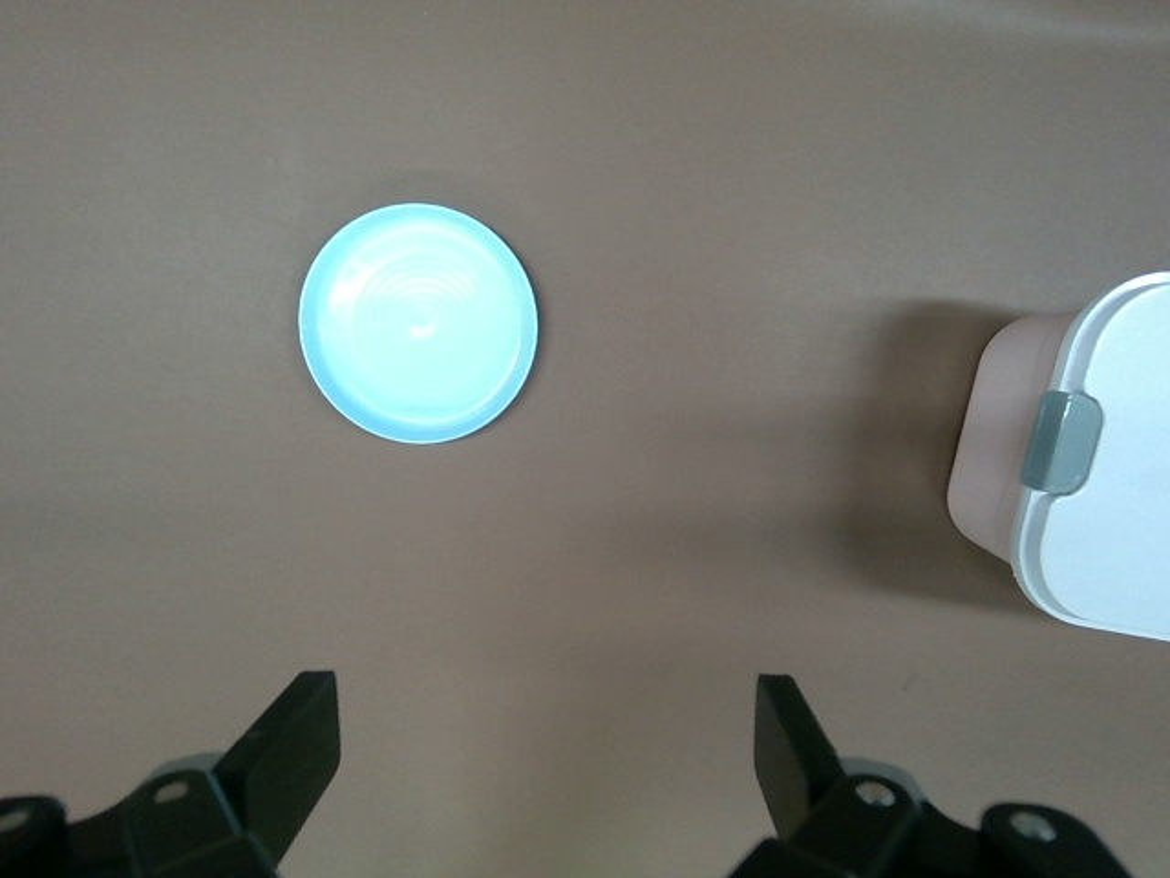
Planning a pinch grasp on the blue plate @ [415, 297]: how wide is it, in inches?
Probably around 7.2 in.
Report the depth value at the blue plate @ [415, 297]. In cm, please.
It's roughly 56.0 cm from the lens.
